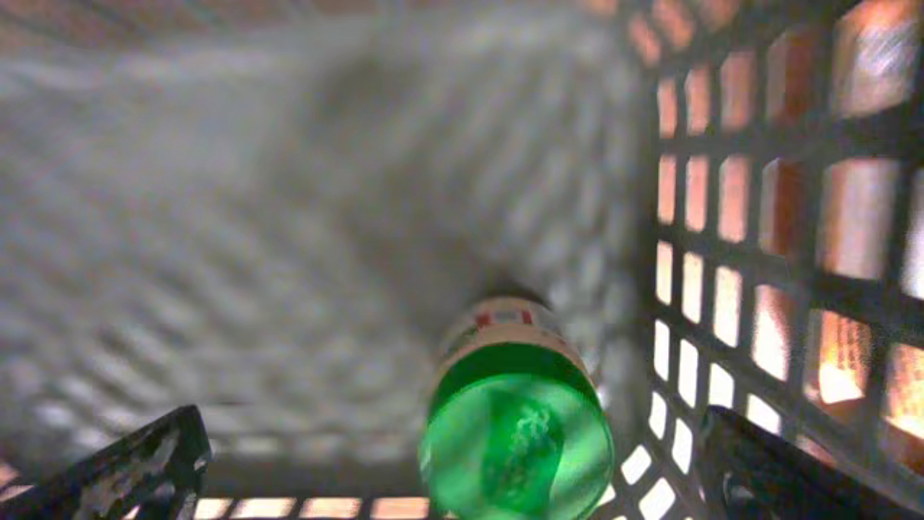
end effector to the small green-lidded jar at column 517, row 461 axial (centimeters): 4.1
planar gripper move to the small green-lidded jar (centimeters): 2.0 right / 5.4 down
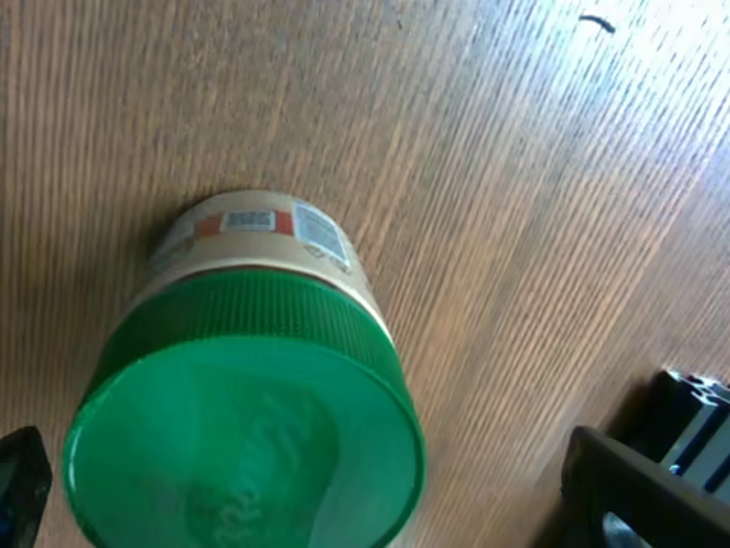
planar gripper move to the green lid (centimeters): 1.1 left / 0.9 up
